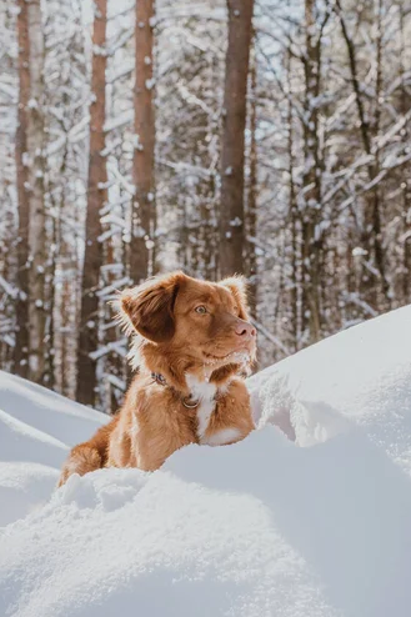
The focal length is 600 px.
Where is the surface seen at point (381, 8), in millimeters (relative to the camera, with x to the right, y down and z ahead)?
(3759, -6401, 13089)

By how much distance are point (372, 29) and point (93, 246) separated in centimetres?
793

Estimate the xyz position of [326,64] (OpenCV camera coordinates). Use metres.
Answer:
(2.20, -4.43, 11.13)

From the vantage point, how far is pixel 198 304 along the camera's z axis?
3.52m

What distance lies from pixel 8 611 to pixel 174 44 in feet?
48.6

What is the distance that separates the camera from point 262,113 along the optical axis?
667 inches

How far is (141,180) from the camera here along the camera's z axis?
35.1ft

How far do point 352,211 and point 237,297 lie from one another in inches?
258

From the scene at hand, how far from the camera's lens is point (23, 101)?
14.2 metres

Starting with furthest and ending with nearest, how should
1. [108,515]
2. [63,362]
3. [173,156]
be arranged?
[63,362]
[173,156]
[108,515]

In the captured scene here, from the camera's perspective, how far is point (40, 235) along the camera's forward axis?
1060cm

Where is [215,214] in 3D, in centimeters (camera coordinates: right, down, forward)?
(27, -250, 1616)

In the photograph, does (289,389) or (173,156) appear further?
(173,156)

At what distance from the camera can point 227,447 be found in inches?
89.7

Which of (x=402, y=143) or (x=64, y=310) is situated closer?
(x=402, y=143)

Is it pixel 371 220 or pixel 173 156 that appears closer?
pixel 371 220

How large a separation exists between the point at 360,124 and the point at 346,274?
55.4 feet

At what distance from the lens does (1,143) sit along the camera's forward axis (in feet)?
75.4

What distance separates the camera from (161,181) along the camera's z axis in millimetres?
19212

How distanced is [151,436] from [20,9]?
1405cm

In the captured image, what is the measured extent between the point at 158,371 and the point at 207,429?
449 millimetres

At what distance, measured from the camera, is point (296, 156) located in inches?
638

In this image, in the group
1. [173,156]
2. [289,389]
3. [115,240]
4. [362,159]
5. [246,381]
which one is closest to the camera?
[289,389]
